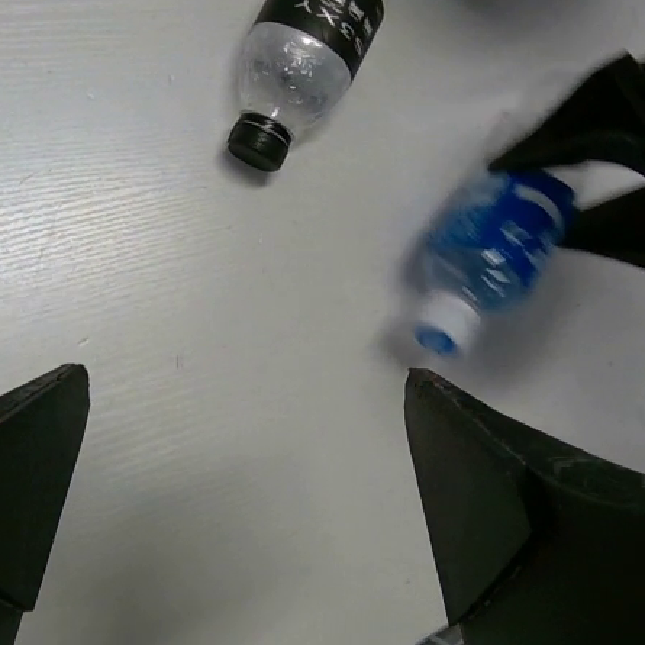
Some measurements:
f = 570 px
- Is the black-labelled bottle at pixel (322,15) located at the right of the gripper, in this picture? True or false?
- true
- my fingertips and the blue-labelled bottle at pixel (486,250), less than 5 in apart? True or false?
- false
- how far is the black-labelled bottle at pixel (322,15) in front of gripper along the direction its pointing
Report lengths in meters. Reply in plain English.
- The forward offset of the black-labelled bottle at pixel (322,15) from the gripper's fingertips along the gripper's pointing direction is 0.211 m.
